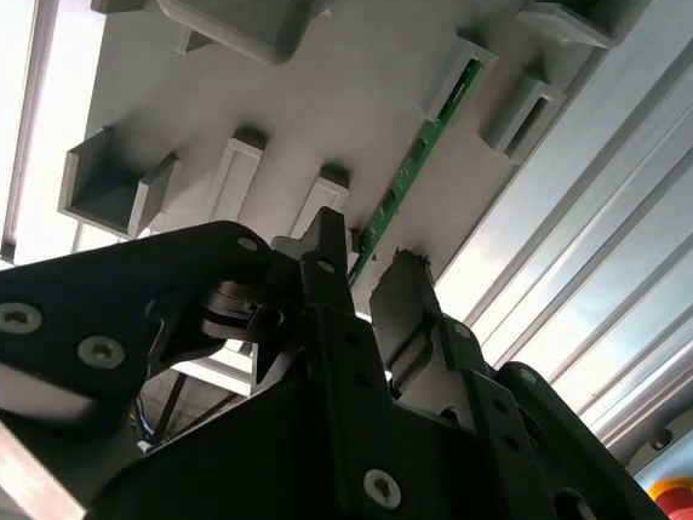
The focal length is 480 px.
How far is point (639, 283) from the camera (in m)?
0.289
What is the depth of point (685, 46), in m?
0.222
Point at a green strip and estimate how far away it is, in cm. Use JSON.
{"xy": [433, 129], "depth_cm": 22.5}
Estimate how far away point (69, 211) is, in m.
0.226
